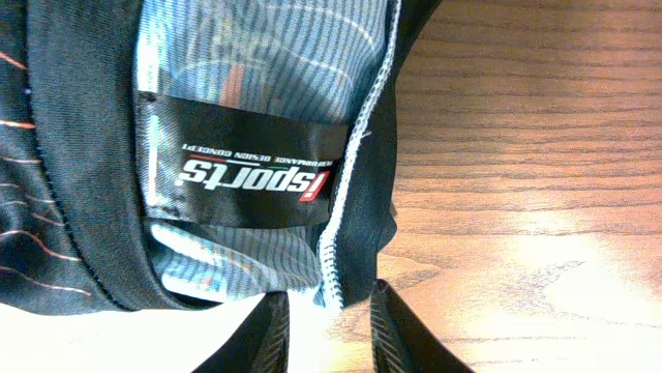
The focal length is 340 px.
Input: Operator check: the black fabric at x=238, y=166 left or right of TCP?
Output: left
